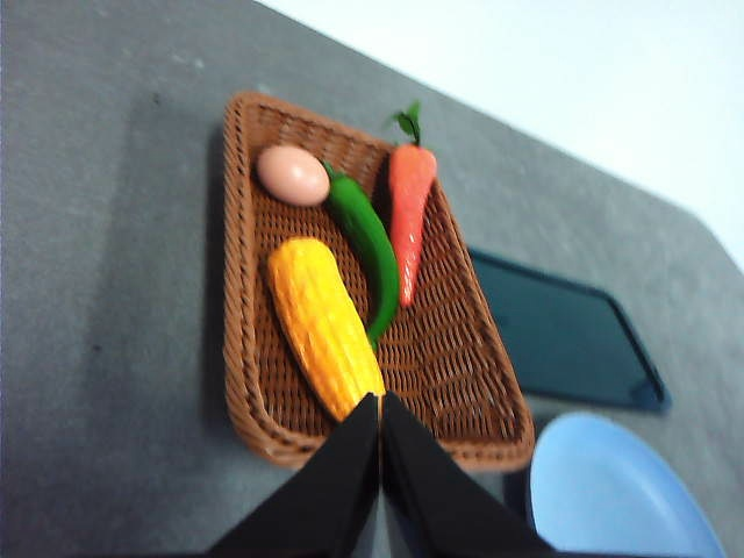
how far left-right is the basket at column 471, row 384 relative to the hand
Use inches. Answer in JSON. Count right as positive. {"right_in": 2.5}
How far to the left or right of where the gripper is pointing is the green pepper at column 363, row 237? Use inches. Answer in JSON. Use signs: + is right. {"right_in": -0.6}
How far do I need to slide sideways to line up with the corn at column 322, row 327? Use inches. Answer in JSON. Positive means right. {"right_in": -1.4}
How far is the egg at column 292, row 176 from the end of the gripper fingers? Use inches. Answer in JSON. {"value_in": 12.1}
What is the forward (approach-axis) distance from the jaw tips to the green pepper at column 363, row 237? Use inches. Answer in JSON. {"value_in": 11.6}
Robot, how far forward along the gripper's axis is the basket at column 471, row 384 from your fingertips? Use inches. Answer in JSON. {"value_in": 8.5}
